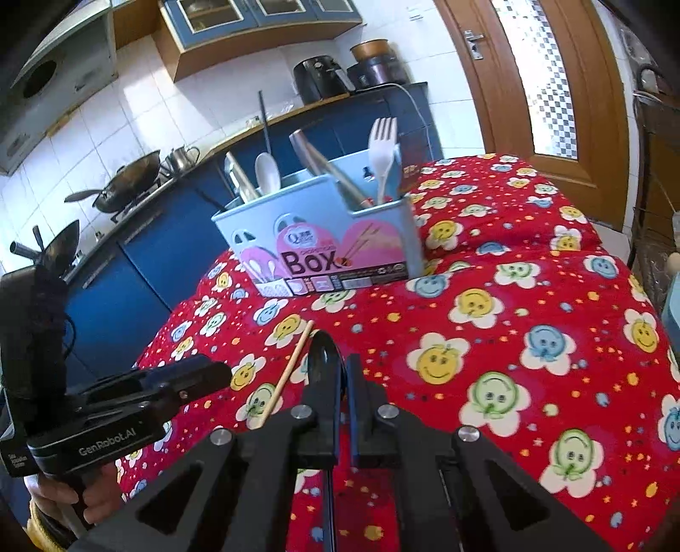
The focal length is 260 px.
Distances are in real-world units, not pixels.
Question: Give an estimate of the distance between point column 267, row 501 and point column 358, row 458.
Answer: 0.031 m

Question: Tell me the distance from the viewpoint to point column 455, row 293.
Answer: 0.184 m

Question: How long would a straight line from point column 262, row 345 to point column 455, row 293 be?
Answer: 0.172 m

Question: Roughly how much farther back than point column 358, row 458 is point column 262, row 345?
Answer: 0.164 m

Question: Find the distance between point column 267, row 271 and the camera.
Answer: 0.258 m

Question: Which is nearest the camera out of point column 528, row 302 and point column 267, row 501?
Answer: Point column 267, row 501

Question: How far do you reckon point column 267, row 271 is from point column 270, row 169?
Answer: 0.105 m

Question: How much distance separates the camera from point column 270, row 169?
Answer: 0.234 m

